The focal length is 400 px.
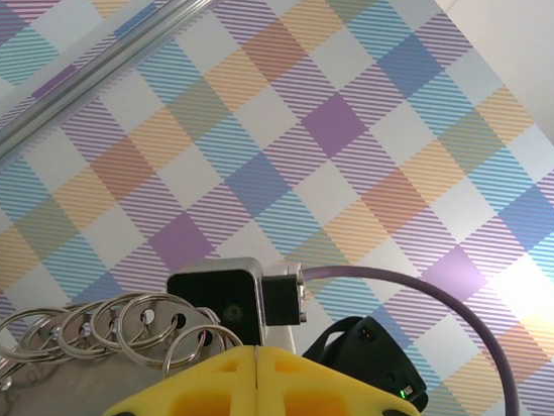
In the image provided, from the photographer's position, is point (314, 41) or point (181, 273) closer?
point (181, 273)

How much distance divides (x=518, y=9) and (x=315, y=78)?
5.948ft

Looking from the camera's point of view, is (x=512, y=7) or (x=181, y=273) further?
(x=512, y=7)

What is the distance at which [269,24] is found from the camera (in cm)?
73.8

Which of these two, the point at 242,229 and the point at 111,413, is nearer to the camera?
the point at 111,413

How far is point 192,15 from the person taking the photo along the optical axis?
72.4 centimetres

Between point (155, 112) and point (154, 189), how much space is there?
0.141 metres

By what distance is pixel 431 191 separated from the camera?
2.406 feet

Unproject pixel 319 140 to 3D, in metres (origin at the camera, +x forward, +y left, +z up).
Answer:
(0.731, -0.076, 0.122)

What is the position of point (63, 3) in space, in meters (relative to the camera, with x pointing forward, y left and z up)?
(0.542, 0.300, 0.287)

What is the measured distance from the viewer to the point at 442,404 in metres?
0.715

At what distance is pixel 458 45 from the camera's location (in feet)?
2.448

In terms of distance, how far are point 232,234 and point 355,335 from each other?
1.585 feet

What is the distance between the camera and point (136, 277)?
2.295 feet

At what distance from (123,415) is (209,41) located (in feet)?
2.488

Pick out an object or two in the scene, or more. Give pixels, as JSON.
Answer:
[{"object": "purple cable", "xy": [425, 286]}]

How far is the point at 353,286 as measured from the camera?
28.31 inches

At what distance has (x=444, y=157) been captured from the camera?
73.7 cm
